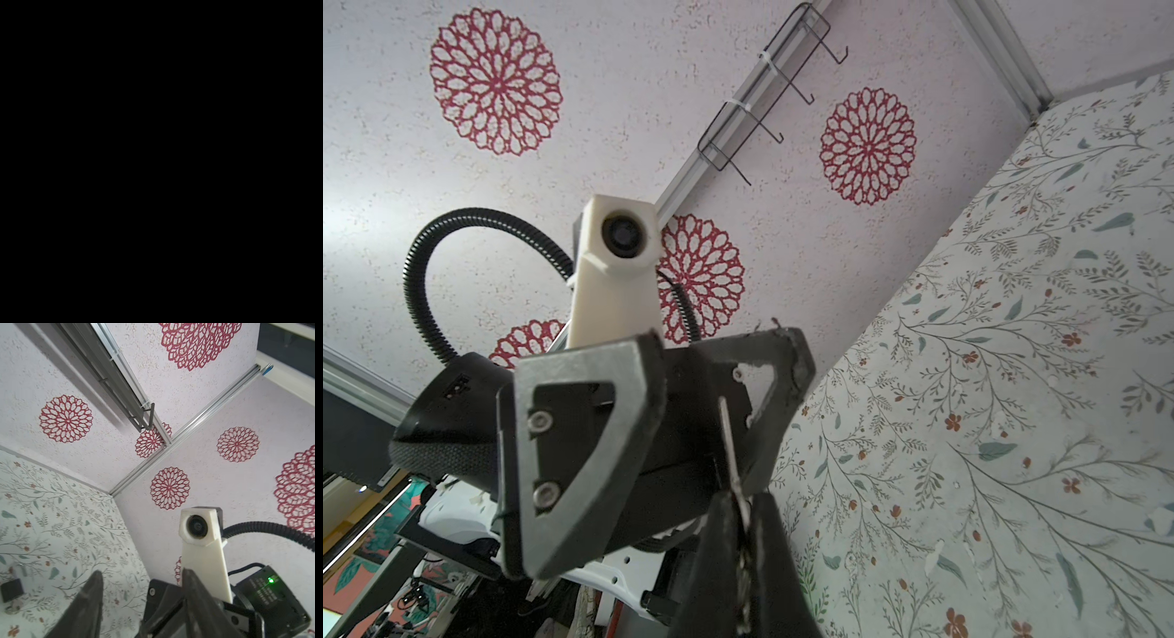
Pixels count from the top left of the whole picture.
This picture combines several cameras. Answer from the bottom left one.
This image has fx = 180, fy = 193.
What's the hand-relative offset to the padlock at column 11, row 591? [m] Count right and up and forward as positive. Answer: -0.230, -0.214, +0.133
